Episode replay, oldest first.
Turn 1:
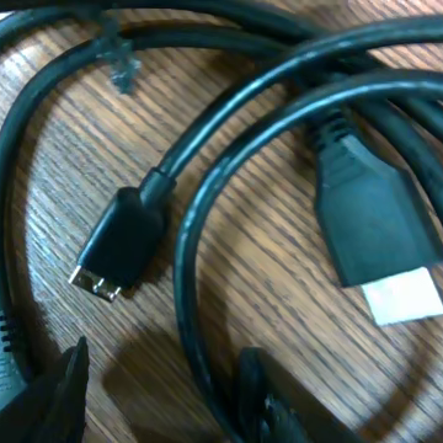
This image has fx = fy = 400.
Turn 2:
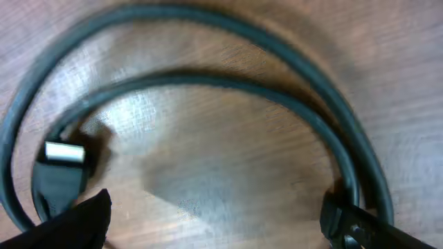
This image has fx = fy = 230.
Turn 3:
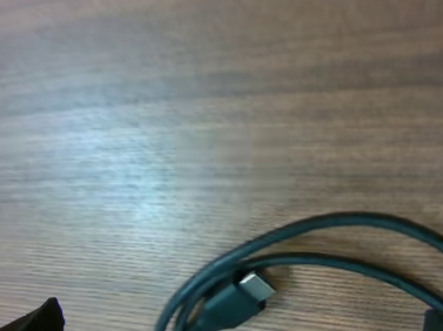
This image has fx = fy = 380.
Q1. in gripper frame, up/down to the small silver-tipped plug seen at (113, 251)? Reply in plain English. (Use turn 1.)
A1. Relative to where the jaws point in the wrist view, the small silver-tipped plug seen at (113, 251) is 0.025 meters up.

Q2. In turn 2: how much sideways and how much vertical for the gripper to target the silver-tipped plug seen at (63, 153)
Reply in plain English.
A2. The in-plane displacement between the gripper axis and the silver-tipped plug seen at (63, 153) amounts to 0.069 meters to the left and 0.018 meters up.

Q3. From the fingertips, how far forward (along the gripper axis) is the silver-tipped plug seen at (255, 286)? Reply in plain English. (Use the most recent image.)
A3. Along the gripper's pointing direction, the silver-tipped plug seen at (255, 286) lies ahead of the fingertips by 0.063 meters.

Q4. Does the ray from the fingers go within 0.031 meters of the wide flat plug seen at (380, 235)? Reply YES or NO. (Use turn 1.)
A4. NO

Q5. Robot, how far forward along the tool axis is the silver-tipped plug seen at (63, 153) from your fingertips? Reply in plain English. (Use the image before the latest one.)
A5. The along-axis distance from the fingertips to the silver-tipped plug seen at (63, 153) works out to 0.013 meters.

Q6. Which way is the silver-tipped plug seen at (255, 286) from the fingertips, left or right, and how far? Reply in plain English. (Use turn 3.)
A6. The side-to-side move that centers the gripper on the silver-tipped plug seen at (255, 286) is 0.003 meters to the right.

